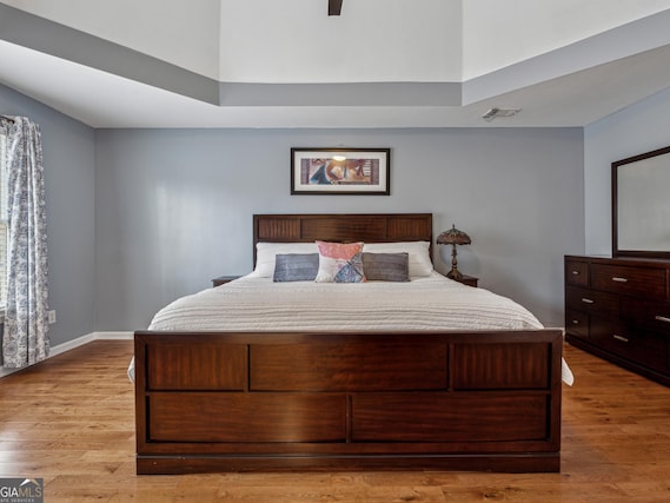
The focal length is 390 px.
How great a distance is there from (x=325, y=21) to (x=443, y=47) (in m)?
1.01

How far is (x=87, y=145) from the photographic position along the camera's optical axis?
159 inches

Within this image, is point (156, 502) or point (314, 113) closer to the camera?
point (156, 502)

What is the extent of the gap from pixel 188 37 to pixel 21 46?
1.13 meters

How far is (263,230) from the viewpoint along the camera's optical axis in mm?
4040

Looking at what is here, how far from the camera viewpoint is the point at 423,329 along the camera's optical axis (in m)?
1.80

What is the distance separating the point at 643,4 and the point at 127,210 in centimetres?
463

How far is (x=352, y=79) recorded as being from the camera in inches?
130

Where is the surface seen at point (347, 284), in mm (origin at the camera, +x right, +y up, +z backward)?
(94, -236, -2782)

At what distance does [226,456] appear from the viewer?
176 centimetres

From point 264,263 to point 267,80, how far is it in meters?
1.59

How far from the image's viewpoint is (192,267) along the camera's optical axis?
4135 millimetres

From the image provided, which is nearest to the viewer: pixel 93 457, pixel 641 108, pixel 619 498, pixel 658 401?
pixel 619 498

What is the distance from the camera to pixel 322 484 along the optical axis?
5.50 feet

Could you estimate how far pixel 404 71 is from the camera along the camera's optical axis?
130 inches

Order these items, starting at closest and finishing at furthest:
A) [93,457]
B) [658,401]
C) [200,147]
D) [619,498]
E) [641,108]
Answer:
[619,498] < [93,457] < [658,401] < [641,108] < [200,147]

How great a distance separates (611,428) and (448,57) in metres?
2.92

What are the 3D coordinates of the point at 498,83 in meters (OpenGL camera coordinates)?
(1.31, 1.35, -3.07)

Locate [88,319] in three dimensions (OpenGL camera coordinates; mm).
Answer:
(-2544, -707, -4088)

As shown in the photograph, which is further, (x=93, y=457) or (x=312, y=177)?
(x=312, y=177)

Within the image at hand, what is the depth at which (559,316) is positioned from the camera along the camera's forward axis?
13.4ft

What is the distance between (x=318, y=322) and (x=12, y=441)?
176cm
